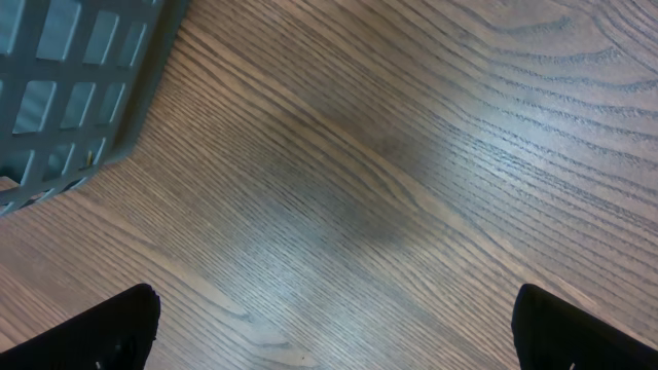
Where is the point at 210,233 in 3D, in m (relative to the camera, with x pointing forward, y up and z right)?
(0.261, -0.037, -0.094)

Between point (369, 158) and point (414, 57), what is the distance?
0.07m

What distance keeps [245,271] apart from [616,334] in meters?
0.23

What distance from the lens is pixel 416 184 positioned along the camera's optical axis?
0.739 ft

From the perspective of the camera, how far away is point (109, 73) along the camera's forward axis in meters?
0.18

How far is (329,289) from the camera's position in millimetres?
252

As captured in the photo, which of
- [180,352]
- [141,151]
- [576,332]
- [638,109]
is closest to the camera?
[576,332]

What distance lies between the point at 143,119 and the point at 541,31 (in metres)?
0.27

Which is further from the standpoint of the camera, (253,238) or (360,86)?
(253,238)

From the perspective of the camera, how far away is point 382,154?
8.88 inches

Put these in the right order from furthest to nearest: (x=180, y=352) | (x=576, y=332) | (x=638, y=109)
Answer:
(x=180, y=352) > (x=638, y=109) > (x=576, y=332)

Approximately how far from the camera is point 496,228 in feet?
0.72

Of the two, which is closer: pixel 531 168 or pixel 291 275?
pixel 531 168

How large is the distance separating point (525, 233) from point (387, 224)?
9.0cm

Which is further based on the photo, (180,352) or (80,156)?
(180,352)

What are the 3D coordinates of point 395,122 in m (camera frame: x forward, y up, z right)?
(0.220, 0.042, 0.042)

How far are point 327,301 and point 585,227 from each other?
7.13 inches

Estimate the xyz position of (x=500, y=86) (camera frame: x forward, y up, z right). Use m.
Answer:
(0.204, 0.061, 0.104)

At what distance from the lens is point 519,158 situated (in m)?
0.21

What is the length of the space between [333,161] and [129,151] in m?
0.16

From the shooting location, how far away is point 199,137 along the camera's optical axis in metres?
0.25

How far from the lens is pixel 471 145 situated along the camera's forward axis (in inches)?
8.43

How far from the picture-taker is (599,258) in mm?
212
